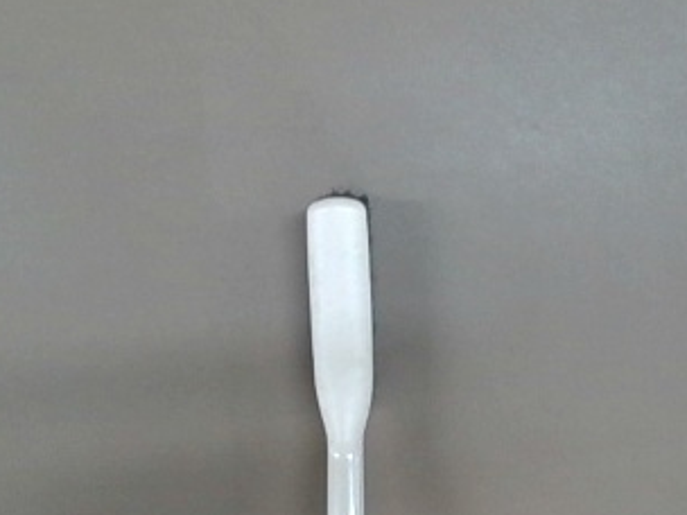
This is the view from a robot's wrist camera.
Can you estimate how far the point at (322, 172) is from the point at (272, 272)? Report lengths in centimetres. 7.7 cm
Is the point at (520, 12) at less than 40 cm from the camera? no
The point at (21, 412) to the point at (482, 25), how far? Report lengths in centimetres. 41.9 cm
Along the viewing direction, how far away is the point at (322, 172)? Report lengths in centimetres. 60.2 cm
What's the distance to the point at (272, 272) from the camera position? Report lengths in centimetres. 61.1 cm
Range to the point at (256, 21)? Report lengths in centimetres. 59.8 cm
